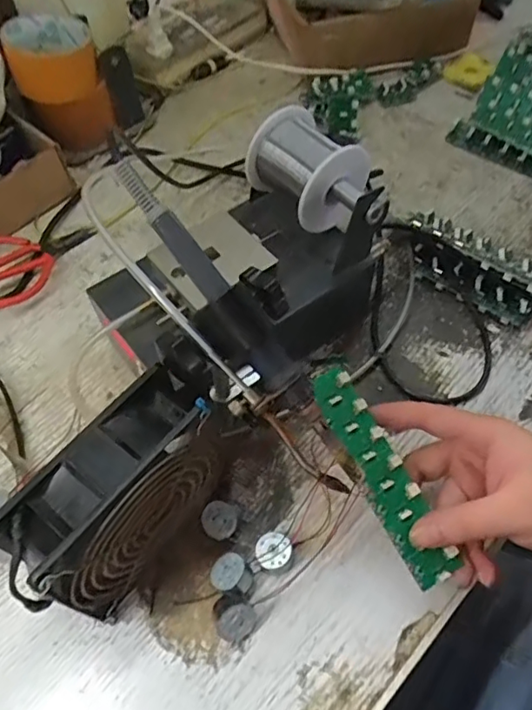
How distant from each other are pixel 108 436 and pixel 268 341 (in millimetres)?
95

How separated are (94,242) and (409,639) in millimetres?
406

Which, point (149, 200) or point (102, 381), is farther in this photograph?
point (102, 381)

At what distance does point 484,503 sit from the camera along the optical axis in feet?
1.029

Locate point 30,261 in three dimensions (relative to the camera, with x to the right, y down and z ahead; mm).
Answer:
(-208, -83, 502)

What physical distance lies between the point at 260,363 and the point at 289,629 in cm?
17.0

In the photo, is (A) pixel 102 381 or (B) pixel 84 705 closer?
(B) pixel 84 705

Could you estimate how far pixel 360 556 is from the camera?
0.362m

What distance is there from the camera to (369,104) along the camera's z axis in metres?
0.608

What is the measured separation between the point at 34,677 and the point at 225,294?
255 mm

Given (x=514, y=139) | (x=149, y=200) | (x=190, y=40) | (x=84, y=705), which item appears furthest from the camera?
(x=190, y=40)

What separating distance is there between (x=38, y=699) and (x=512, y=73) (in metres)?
0.682

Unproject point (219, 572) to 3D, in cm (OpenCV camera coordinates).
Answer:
(-2.9, 13.5, 35.1)

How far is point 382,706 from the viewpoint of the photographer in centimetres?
32.1

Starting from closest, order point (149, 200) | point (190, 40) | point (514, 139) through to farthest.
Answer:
1. point (149, 200)
2. point (514, 139)
3. point (190, 40)

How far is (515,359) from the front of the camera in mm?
436

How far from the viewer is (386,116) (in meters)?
0.601

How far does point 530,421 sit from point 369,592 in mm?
169

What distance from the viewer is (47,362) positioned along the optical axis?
456 mm

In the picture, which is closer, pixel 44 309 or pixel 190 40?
pixel 44 309

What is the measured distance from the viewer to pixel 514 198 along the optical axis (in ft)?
1.702

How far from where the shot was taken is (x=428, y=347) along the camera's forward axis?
0.447 meters

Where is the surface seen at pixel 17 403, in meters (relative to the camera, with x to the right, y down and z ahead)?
(-0.192, 0.037, 0.438)
